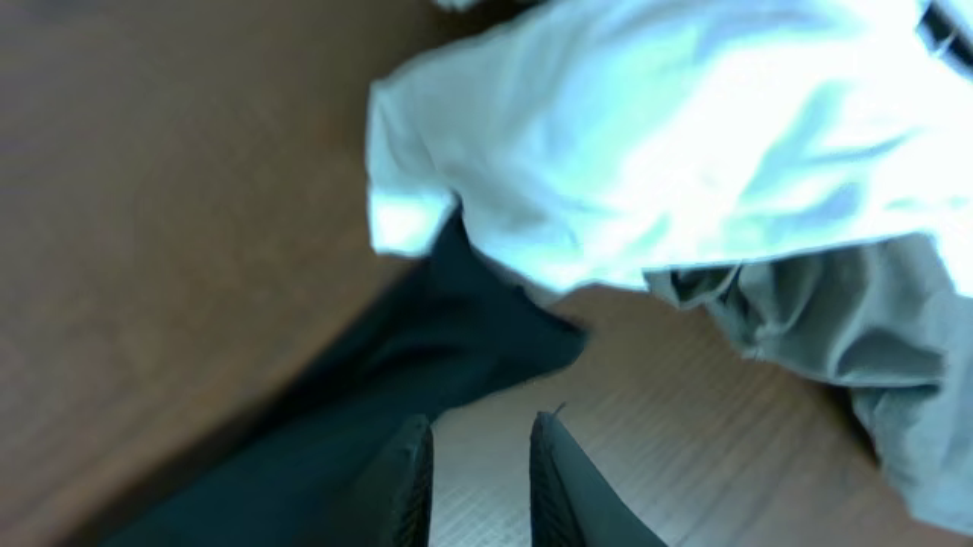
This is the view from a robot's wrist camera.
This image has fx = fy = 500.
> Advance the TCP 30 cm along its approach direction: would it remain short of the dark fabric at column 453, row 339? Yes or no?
no
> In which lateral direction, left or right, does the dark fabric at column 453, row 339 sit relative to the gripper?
left
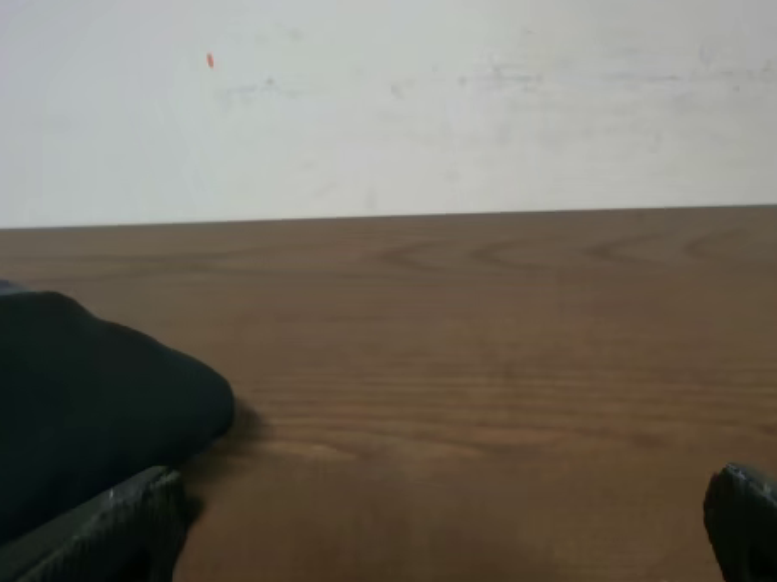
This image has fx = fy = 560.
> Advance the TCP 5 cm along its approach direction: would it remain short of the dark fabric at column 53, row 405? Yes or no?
yes
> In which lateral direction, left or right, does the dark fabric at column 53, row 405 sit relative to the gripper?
left
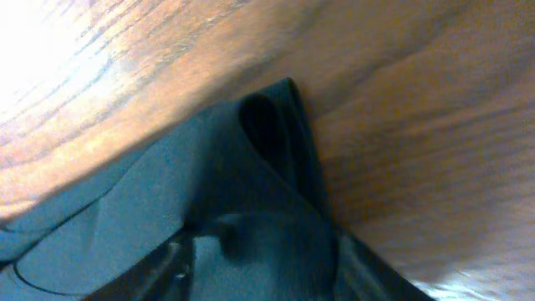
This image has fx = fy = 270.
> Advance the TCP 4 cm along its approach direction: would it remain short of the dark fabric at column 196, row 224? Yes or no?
no
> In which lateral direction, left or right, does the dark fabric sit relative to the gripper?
left
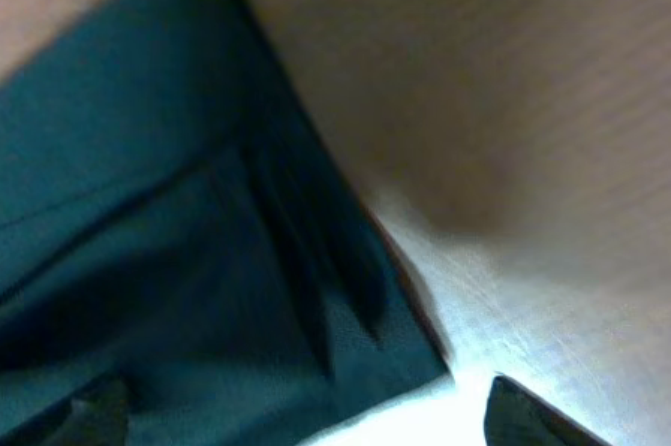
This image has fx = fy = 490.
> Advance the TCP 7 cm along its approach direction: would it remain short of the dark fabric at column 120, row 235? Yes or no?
no
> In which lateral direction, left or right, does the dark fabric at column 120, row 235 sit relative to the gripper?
left
